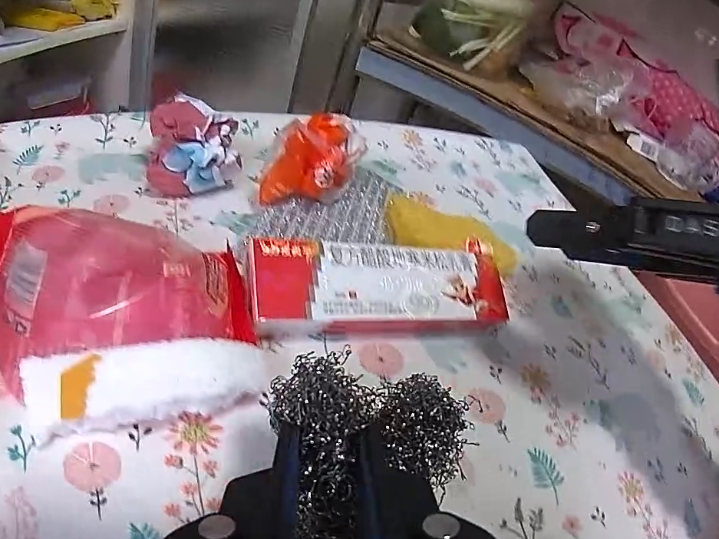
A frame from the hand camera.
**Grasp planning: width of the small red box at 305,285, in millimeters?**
I'd say 42mm.

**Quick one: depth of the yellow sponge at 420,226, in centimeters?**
Around 26.8cm.

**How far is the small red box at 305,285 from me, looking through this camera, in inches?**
The camera is 8.2in from the small red box at 305,285.

